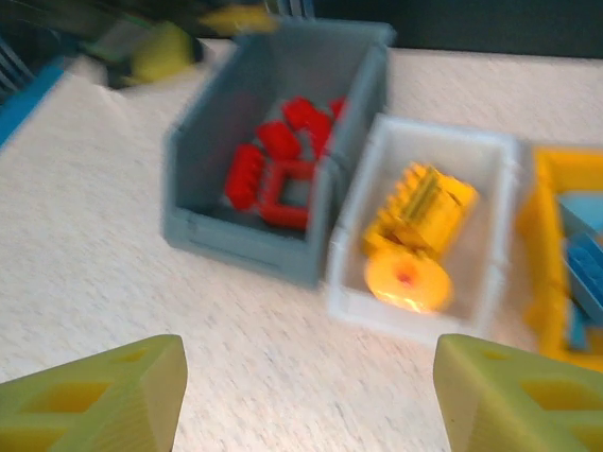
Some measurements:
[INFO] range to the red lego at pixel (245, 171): 43 cm
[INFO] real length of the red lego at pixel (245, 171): 7 cm
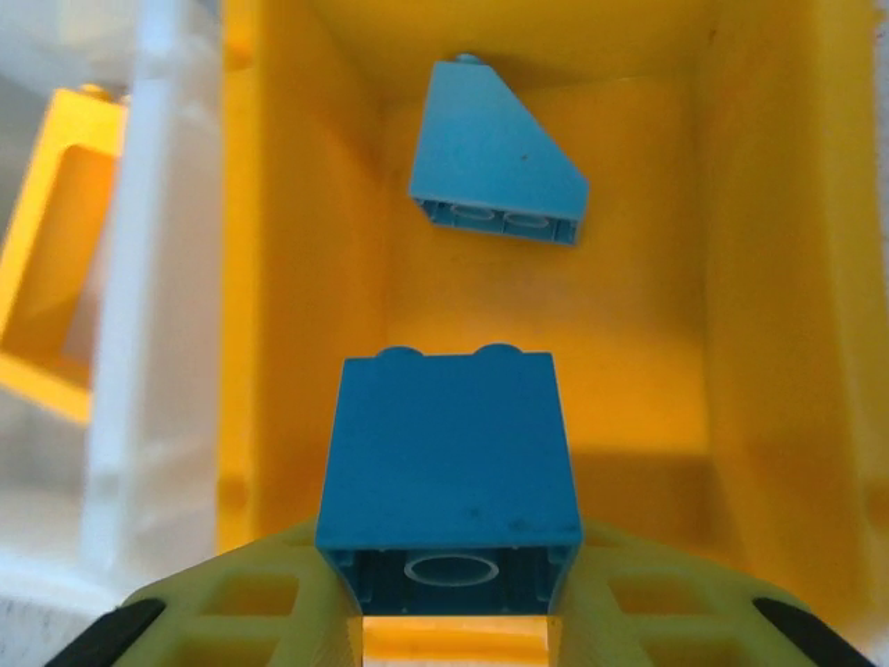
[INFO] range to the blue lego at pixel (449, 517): 7 cm
